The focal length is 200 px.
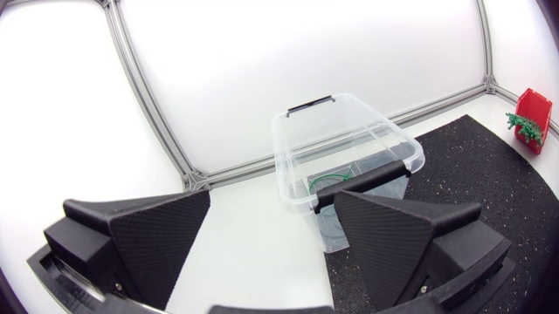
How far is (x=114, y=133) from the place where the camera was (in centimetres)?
37.1

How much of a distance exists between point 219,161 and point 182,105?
0.221 metres

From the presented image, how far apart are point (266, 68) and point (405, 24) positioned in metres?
0.461

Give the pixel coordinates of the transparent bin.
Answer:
(350,131)

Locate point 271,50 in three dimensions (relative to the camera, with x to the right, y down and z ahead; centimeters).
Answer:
(-0.1, -24.1, 47.9)

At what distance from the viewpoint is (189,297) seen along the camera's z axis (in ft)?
0.949

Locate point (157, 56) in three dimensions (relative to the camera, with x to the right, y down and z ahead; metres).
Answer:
(-0.333, -0.251, 0.470)

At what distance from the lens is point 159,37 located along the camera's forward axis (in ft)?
1.455

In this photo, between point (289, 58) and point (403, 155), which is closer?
point (403, 155)

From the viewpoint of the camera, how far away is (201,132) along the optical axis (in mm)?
586

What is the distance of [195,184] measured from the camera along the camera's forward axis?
60.8 cm

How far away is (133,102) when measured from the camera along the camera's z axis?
0.463 metres

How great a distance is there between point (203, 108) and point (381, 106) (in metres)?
0.546

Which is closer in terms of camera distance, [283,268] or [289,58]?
[283,268]

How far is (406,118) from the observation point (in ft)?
1.703

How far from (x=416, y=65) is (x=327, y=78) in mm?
324

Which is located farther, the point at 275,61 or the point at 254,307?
the point at 275,61

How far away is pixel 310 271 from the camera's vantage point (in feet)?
0.944
